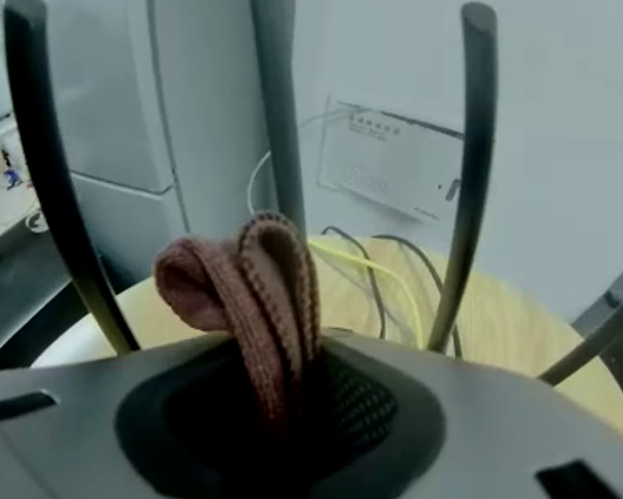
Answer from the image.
From the lens, pixel (416, 75) is about 0.359 m away.
The distance separating pixel (479, 108) and pixel (238, 97) is roughly 0.585 m.
The distance from pixel (87, 50) to pixel (344, 64) is 0.440 m.
In terms of distance to the camera, between pixel (392, 193) and pixel (344, 64) the larger belongs to pixel (392, 193).
